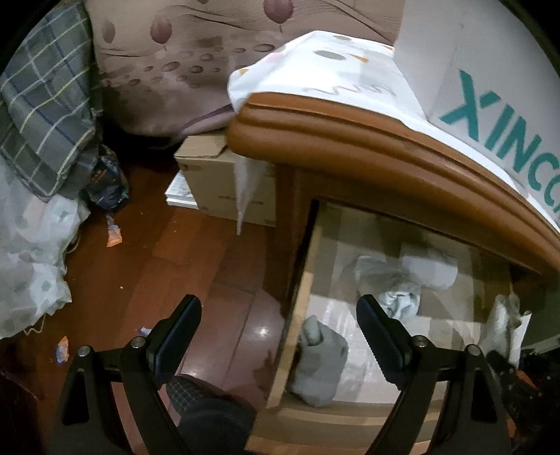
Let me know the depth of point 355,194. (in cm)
Estimated at 15.2 centimeters.
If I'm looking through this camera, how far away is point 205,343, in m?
Estimated at 0.458 meters.
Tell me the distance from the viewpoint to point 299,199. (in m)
That's 0.175 meters.
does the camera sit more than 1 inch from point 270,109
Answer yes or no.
Yes.
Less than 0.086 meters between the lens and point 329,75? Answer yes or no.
No.
